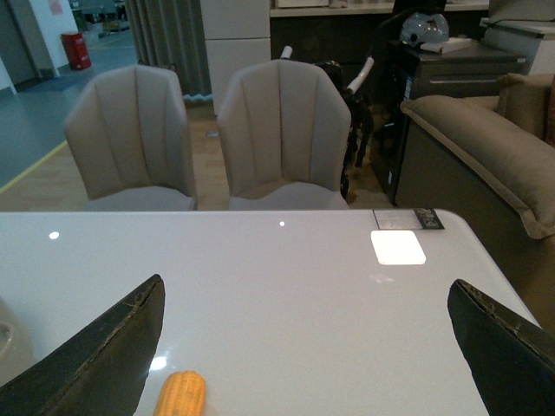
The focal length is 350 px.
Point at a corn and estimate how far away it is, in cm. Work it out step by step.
Position in the image: (184, 389)
Opposite edges: (160, 393), (205, 393)
Size in the image = 205 - 160 = 45 px
Real size ≈ 4.8 cm
Distance = focal length * real size / size in the image = 350 * 4.8 / 45 = 37.3 cm
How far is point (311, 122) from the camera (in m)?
1.093
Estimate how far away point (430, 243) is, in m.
0.701
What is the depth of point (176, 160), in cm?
113.8
